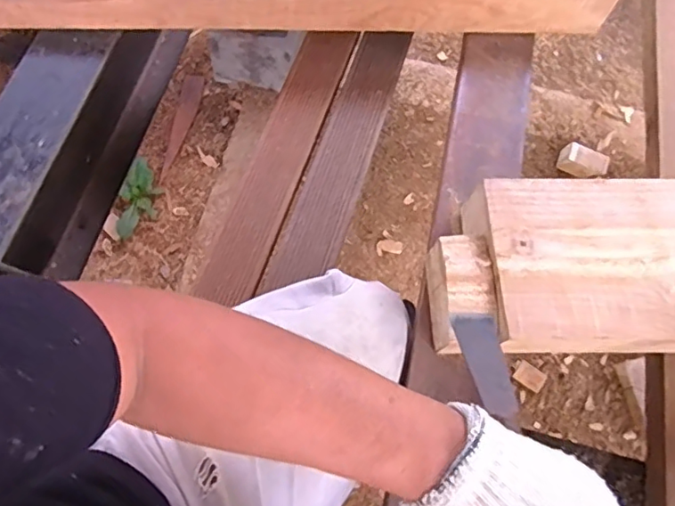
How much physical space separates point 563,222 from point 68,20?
629mm

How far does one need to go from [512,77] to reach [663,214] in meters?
0.259

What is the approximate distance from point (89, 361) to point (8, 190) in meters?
0.435

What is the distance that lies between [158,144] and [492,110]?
50.00 inches

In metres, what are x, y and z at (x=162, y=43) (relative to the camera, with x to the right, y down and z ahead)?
(-0.307, -0.368, 0.919)

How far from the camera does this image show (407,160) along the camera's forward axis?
5.802ft

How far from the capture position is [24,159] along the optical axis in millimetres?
598

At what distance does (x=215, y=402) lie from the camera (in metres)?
0.313

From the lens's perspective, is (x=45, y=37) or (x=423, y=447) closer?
(x=423, y=447)

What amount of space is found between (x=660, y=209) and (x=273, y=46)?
1.322m

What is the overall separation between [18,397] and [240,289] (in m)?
0.396

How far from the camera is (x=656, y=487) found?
23.37 inches

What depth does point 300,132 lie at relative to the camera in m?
0.696

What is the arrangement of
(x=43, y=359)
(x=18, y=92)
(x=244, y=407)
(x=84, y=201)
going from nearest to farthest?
(x=43, y=359), (x=244, y=407), (x=18, y=92), (x=84, y=201)

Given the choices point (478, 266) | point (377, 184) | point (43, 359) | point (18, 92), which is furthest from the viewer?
point (377, 184)

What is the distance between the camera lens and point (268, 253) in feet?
2.070

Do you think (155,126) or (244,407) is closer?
(244,407)

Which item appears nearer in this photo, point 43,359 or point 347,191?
point 43,359

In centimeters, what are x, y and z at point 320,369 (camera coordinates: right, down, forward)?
(-1.1, 6.7, 32.6)

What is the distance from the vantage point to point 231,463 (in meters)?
0.424

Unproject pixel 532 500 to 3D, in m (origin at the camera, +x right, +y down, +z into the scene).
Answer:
(0.104, 0.132, 0.317)

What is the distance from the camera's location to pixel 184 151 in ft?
5.577

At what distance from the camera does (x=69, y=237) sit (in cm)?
78.0
